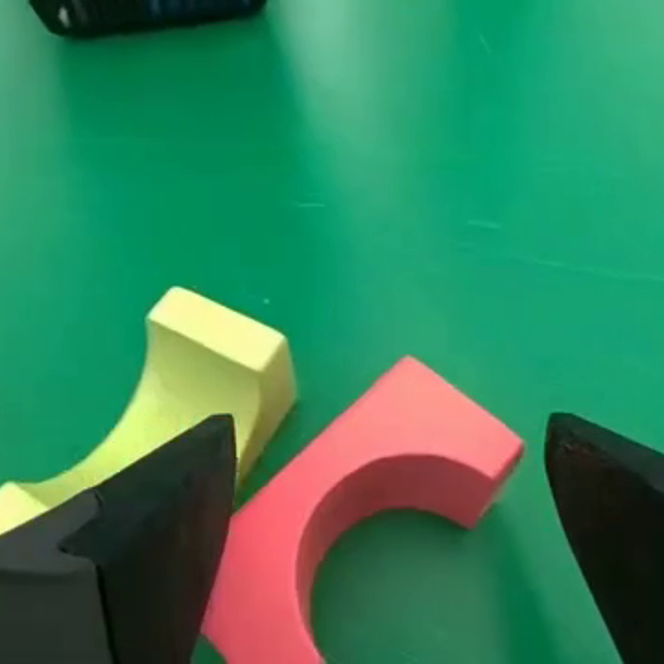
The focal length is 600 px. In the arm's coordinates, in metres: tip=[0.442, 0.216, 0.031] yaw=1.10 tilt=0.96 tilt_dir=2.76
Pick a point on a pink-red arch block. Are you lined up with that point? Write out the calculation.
Pink-red arch block: pixel (356, 498)
Spot straight below the gripper: (388, 433)
Error right in the picture ~ -0.007 m
Error up in the picture ~ -0.009 m
Picture right, in the arm's axes = (cos(yaw), sin(yaw)) = (cos(1.10), sin(1.10)) = (0.454, 0.891)
Picture up, in the arm's axes = (-sin(yaw), cos(yaw)) = (-0.891, 0.454)
Move = error right * picture right + error up * picture up = -0.007 * (0.454, 0.891) + (-0.009) * (-0.891, 0.454) = (0.005, -0.010) m
New position = tip + move = (0.442, 0.216) + (0.005, -0.010) = (0.447, 0.206) m
Length of the move = sqrt(0.005**2 + (-0.010)**2) = 0.011 m
Lined up (within 0.02 m)? 0.011 < 0.02, so yes
